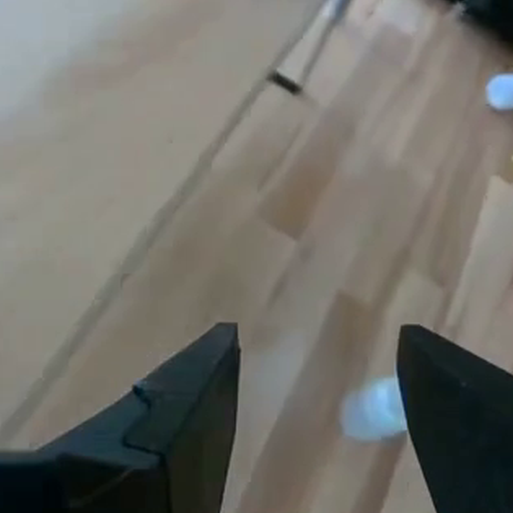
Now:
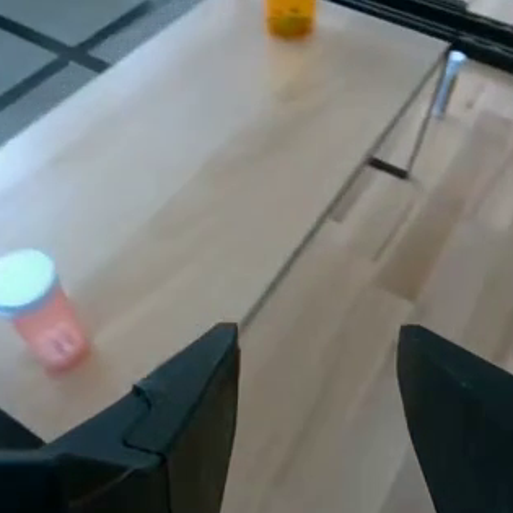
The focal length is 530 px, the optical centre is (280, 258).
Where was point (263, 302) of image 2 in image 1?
[128, 272]
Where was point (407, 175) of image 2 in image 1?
[300, 89]
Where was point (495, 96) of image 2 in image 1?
[398, 7]
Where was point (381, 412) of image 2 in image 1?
[259, 364]
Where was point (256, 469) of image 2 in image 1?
hidden
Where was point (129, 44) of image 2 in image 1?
out of view
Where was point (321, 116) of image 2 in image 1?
[210, 17]
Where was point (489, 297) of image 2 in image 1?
[375, 236]
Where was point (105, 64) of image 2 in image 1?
out of view
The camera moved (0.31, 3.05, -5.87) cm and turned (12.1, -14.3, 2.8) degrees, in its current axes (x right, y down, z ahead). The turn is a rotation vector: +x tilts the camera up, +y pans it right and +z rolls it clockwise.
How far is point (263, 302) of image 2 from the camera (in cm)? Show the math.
Same point in image 1: (128, 272)
Lens distortion: small
Without the rotation = (128, 272) rotated by (-12.1, 14.3, -2.8) degrees = (266, 388)
Disparity in y = 388 - 302 = 86 px
Pixels from centre = 388 - 258 = 130 px
Depth = (focal length * move down - pixels from centre * move ahead) / disparity = (530 * 3.05 - 130 * (-5.87)) / 86 = (1616.5 - (-763.1)) / 86 = 2379.6 / 86 = 27.7 cm
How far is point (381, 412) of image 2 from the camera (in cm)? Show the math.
Same point in image 1: (259, 364)
Lens distortion: small
Without the rotation = (259, 364) rotated by (-12.1, 14.3, -2.8) degrees = (405, 490)
Disparity in y = 490 - 412 = 78 px
Pixels from centre = 490 - 258 = 232 px
Depth = (focal length * move down - pixels from centre * move ahead) / disparity = (530 * 3.05 - 232 * (-5.87)) / 78 = (1616.5 - (-1361.84)) / 78 = 2978.34 / 78 = 38.2 cm
